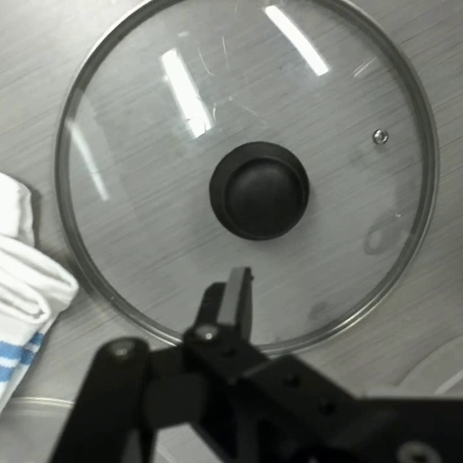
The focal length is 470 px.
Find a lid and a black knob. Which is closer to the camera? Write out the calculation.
Lid: pixel (190, 188), depth ≈ 31.3 cm
Black knob: pixel (262, 169), depth ≈ 24.3 cm
Compare the depths: 24.3 < 31.3
Closer: black knob
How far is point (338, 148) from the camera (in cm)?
31.8
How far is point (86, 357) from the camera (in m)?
0.337
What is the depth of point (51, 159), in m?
0.296
